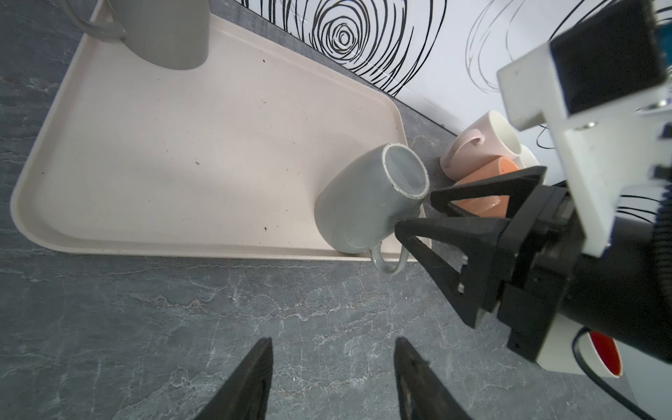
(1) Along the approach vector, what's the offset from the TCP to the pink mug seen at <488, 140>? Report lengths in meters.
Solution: 0.295
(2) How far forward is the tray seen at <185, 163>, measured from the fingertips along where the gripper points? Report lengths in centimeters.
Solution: 14.8
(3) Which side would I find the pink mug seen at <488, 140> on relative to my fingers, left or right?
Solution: right
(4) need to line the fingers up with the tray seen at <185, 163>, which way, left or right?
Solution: left
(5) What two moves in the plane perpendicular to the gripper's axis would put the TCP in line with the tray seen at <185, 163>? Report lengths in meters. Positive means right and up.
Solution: -0.131, 0.030
